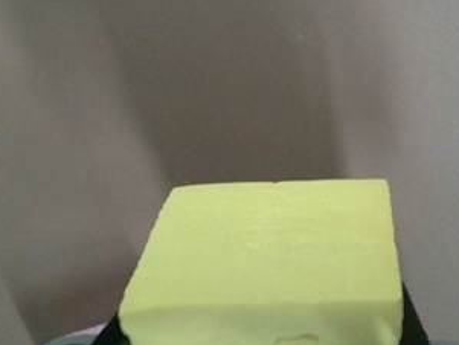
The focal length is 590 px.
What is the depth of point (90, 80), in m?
0.240
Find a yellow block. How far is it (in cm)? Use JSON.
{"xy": [261, 309], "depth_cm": 11.6}
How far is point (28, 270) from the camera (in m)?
0.266
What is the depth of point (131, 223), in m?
0.251
